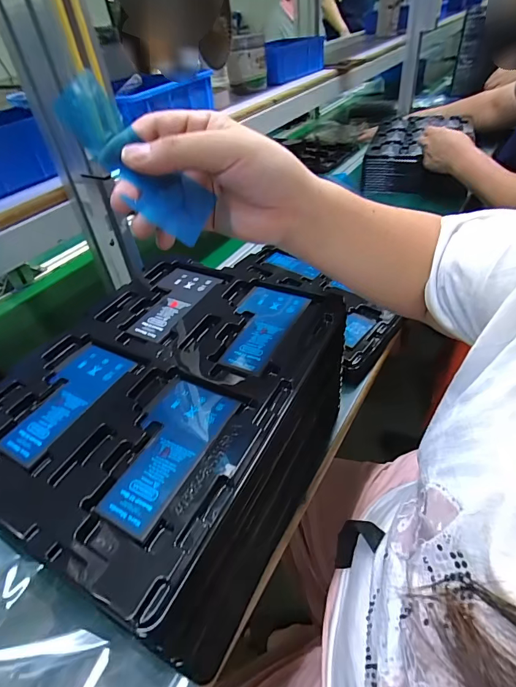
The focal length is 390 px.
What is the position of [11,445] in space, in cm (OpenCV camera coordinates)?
(-16.8, 6.9, 26.8)

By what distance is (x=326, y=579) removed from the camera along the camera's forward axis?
561mm

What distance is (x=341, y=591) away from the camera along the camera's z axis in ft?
1.294

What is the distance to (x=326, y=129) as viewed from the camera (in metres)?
1.287

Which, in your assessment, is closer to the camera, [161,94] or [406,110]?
[161,94]

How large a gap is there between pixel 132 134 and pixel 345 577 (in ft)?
1.416

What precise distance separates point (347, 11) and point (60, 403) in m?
2.515

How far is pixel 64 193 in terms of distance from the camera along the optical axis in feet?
1.419

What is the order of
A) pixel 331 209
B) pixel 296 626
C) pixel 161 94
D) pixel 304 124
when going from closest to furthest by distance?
pixel 331 209
pixel 161 94
pixel 296 626
pixel 304 124

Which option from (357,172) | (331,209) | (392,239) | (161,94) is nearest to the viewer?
(331,209)

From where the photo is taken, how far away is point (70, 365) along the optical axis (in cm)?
32.2

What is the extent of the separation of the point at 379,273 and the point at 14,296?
67.6 cm

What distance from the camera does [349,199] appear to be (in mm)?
273

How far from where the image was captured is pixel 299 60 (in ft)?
2.569

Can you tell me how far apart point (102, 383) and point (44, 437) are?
0.054 meters

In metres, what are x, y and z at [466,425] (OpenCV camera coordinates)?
(0.130, 0.050, 0.244)

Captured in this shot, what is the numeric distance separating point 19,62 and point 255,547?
489 millimetres

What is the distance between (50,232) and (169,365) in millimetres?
250

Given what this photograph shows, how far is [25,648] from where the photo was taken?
22.2 cm

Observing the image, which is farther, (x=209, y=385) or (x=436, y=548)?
(x=209, y=385)

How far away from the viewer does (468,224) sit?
307 mm

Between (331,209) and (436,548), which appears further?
(331,209)

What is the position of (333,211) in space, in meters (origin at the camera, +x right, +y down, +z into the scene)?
(0.052, -0.092, 0.264)
